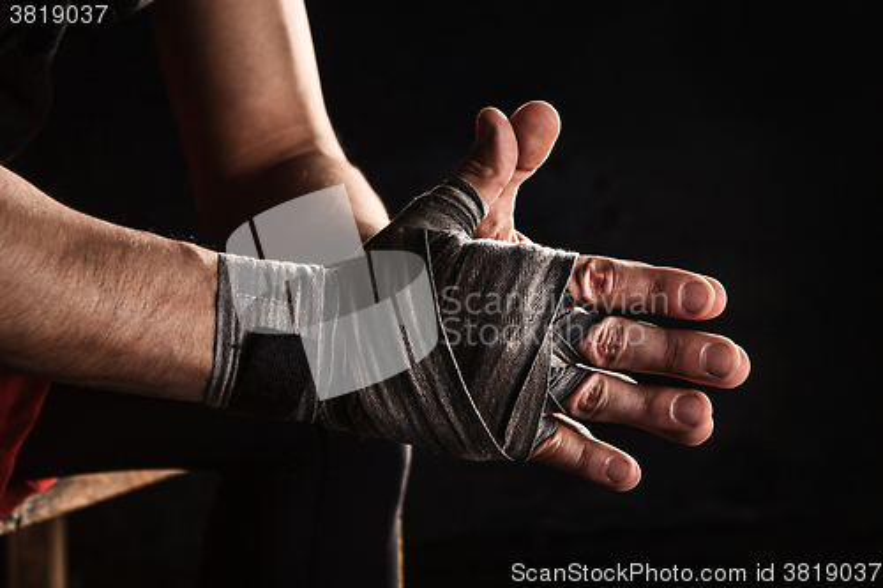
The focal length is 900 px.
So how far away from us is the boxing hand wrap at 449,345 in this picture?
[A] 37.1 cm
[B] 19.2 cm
[A]
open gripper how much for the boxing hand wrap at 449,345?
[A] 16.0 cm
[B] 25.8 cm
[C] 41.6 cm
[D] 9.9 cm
[D]
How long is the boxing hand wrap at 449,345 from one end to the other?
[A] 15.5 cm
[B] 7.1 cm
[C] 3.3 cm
[A]
